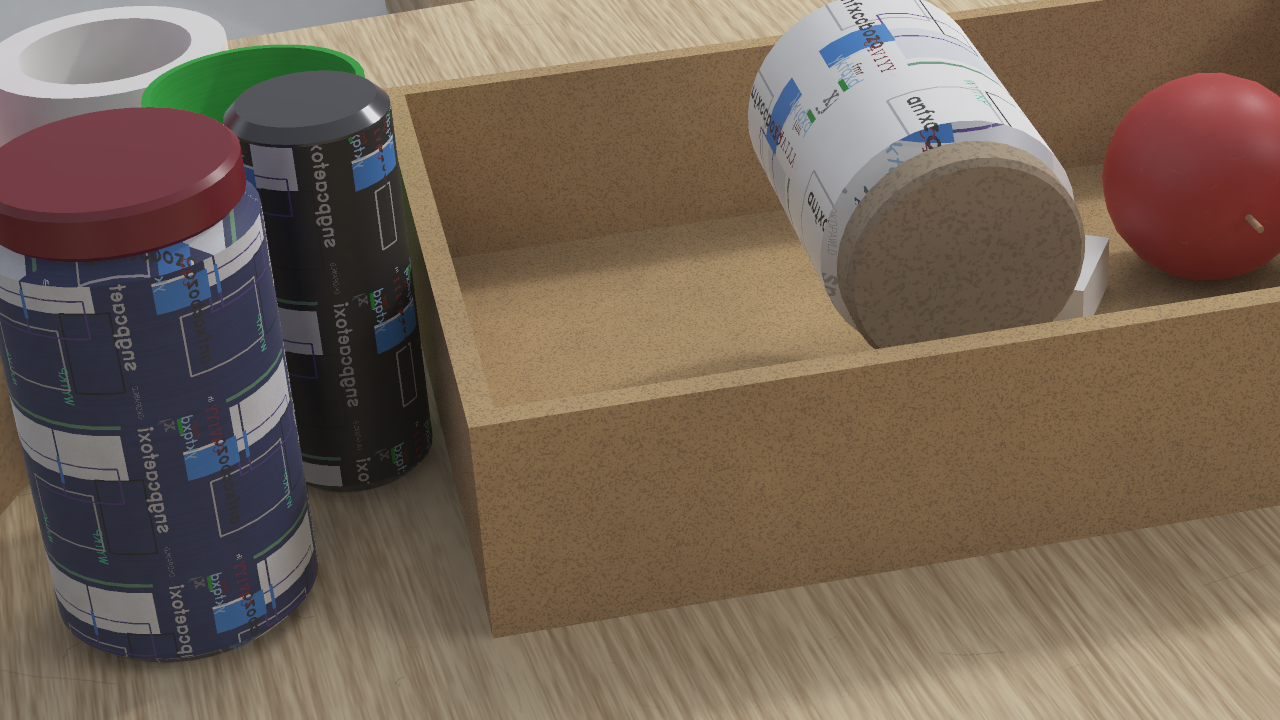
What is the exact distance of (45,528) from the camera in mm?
688

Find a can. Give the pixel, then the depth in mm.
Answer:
(339,272), 731 mm

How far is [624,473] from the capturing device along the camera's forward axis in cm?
67.9

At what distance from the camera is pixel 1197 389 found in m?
0.706

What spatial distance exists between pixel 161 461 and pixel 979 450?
0.244m

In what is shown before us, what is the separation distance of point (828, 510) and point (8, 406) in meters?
0.282

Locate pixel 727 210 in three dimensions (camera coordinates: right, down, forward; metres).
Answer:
(0.035, -0.060, 0.929)

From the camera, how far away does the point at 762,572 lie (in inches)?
27.82

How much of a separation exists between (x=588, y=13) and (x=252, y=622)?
0.525m

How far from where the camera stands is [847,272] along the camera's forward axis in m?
0.711

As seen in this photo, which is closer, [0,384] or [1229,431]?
[1229,431]

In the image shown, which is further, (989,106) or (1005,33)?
(1005,33)

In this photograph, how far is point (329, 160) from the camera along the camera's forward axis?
2.336 feet

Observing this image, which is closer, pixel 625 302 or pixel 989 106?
pixel 989 106

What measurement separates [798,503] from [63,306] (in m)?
0.224

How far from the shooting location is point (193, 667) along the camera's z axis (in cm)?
69.5

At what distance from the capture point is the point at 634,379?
823 mm

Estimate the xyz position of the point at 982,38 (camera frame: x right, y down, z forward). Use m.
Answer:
(0.136, -0.128, 0.915)
